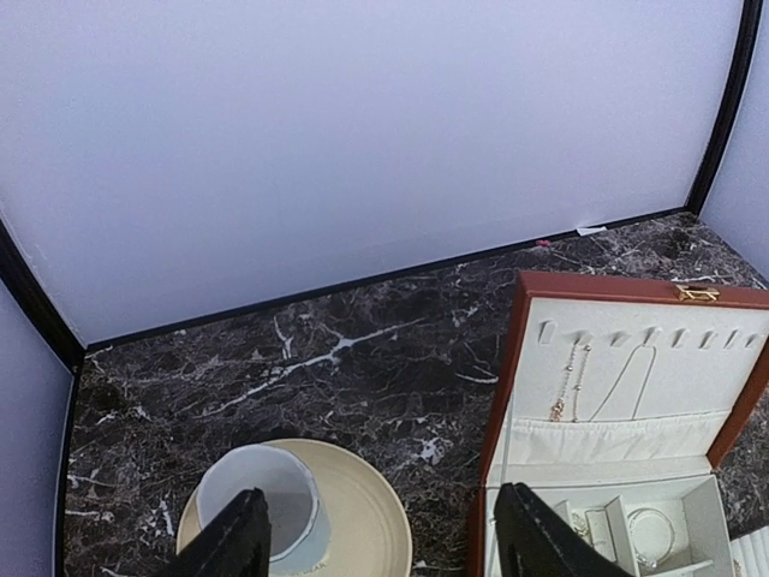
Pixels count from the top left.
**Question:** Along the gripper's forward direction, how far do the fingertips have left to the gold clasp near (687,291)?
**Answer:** It's 121 millimeters.

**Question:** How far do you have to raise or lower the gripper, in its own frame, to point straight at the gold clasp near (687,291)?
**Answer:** 5 millimeters up relative to the gripper axis.

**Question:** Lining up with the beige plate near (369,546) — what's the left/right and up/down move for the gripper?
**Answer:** You'd go 7 millimeters to the left and 231 millimeters down.

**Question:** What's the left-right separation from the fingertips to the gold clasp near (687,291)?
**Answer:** Around 187 millimeters to the right.

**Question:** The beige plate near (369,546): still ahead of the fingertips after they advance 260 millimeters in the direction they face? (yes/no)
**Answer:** no

